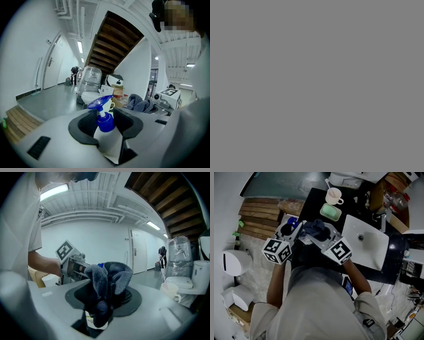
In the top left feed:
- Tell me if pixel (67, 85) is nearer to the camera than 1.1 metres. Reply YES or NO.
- NO
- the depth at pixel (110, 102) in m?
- about 0.36 metres
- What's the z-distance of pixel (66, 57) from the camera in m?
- about 2.12 metres
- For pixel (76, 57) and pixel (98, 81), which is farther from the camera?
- pixel (76, 57)
